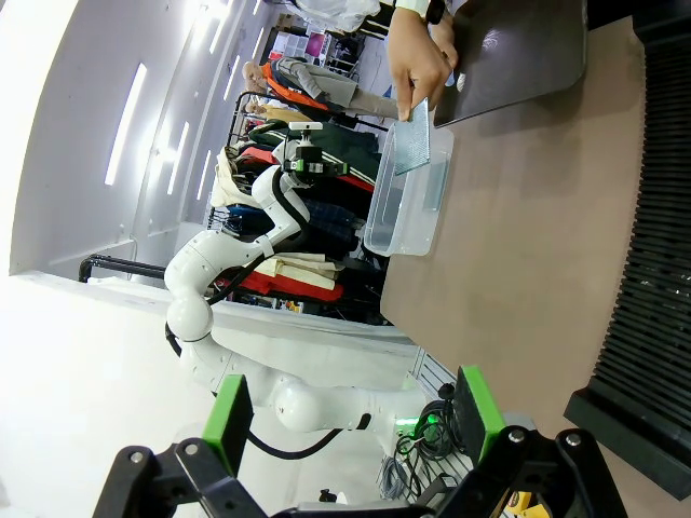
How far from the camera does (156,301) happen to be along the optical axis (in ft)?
6.323

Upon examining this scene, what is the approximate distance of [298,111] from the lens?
11.087 ft

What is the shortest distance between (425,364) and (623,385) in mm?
735

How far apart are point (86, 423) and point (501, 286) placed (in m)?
2.293

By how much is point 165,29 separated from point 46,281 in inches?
105.71

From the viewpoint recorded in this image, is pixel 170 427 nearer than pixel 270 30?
Yes

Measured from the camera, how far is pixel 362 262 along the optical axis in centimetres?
225.7

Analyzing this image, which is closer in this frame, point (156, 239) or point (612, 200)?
point (612, 200)

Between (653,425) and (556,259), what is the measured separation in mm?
270

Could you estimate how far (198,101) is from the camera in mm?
5275

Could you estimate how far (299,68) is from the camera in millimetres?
2962

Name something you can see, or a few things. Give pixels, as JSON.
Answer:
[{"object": "PCB", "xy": [410, 140]}]

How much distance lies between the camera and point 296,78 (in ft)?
9.908

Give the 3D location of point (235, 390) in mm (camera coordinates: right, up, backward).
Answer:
(-39, -43, -129)

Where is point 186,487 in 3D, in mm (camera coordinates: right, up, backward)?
(-44, -60, -88)

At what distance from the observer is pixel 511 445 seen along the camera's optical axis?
0.093m

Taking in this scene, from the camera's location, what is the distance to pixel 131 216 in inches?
147.53

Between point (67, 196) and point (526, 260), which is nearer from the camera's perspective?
point (526, 260)
